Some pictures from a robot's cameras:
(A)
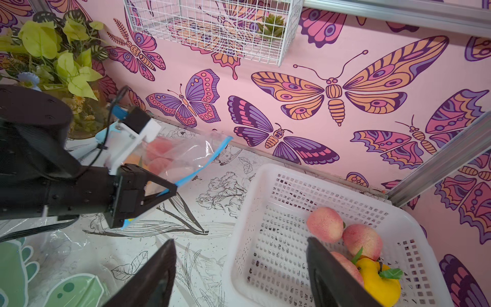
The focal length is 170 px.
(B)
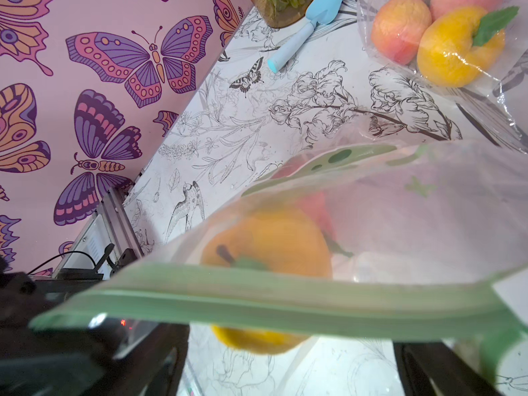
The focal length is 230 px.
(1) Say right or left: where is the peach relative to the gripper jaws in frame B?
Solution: right
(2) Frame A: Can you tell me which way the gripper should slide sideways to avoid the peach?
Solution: left
